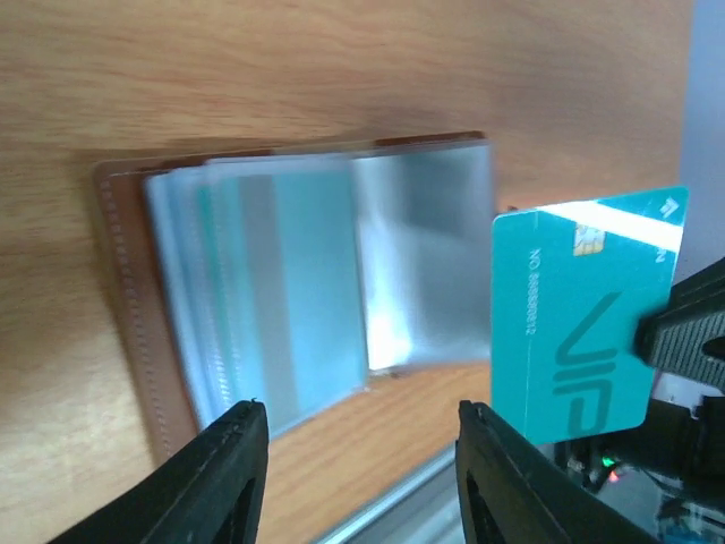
I need the approach-axis distance from the fingertips to the teal credit card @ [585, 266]. Approximately 1.6 inches.
I need the distance from the fingertips to the wallet. Approximately 3.8 inches.
Could you estimate how far the brown card holder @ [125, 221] is from the fingertips of the gripper? Approximately 3.3 inches.
